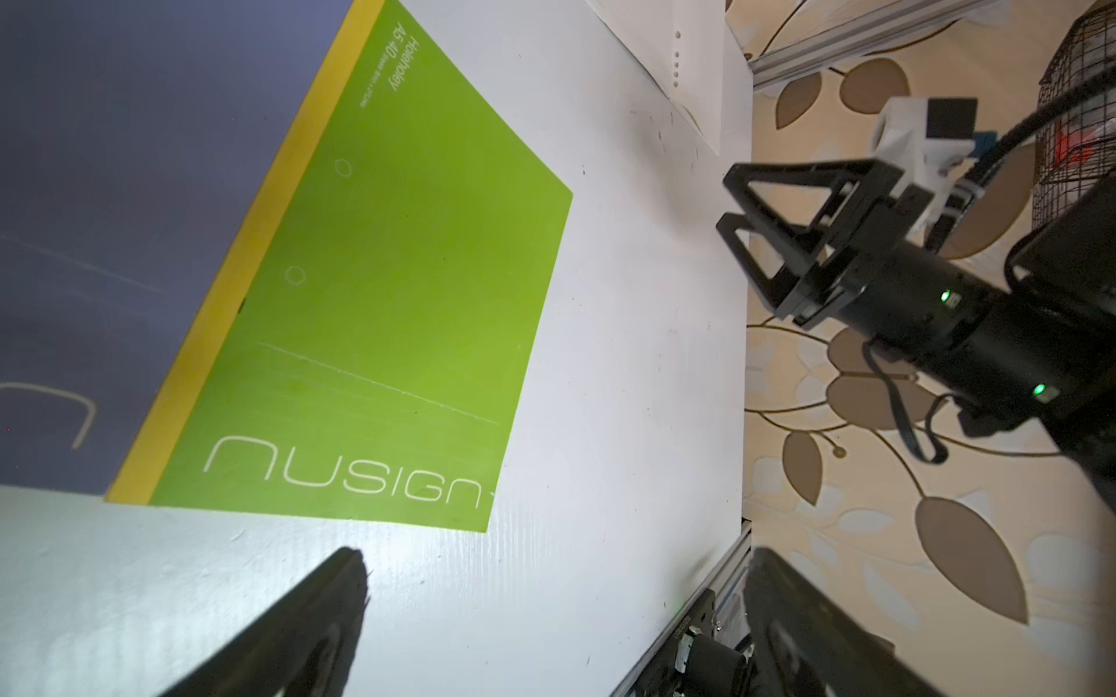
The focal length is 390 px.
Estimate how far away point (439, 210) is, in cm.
20.0
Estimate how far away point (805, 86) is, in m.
0.637
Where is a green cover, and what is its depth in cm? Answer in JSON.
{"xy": [354, 412], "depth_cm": 17.0}
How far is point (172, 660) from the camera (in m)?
0.129
